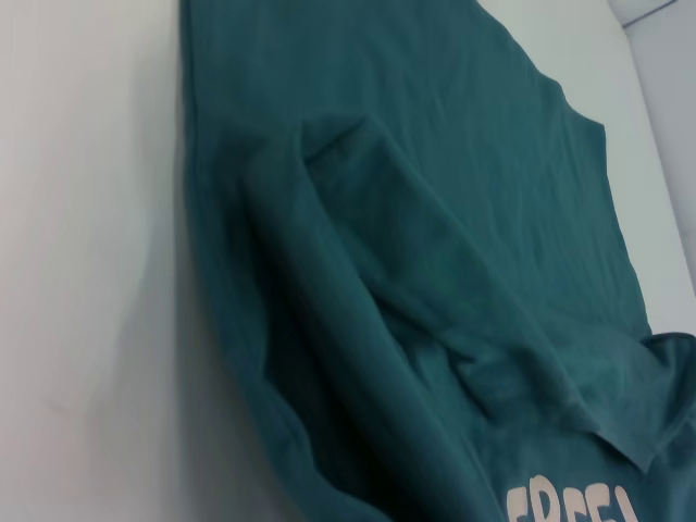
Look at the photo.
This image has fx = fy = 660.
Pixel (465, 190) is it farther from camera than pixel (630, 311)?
no
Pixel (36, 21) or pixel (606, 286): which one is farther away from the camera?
pixel (606, 286)
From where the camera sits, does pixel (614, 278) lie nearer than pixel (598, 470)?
no
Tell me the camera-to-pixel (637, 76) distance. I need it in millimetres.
1031
